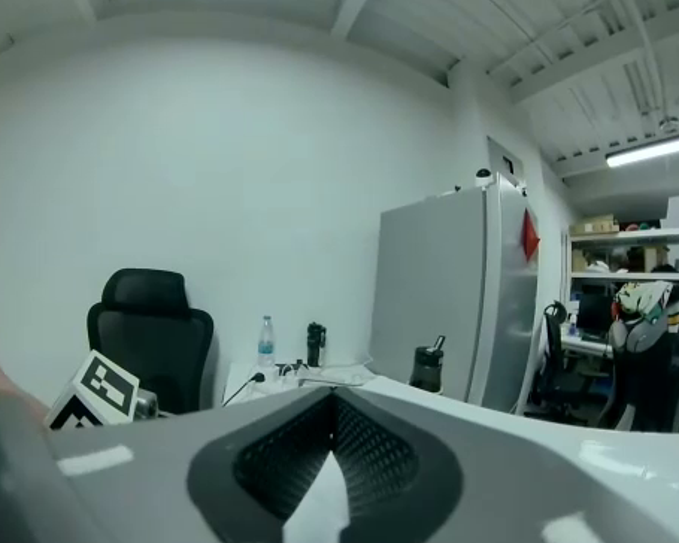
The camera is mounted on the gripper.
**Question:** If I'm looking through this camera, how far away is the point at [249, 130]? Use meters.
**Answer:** 0.924 m

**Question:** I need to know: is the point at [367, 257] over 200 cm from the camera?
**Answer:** No

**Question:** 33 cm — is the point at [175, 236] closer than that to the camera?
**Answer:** No

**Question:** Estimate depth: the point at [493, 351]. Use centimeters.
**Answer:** 55.0 cm

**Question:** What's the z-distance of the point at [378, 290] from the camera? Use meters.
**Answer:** 1.013 m

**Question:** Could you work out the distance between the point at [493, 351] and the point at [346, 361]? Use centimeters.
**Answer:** 70.2 cm

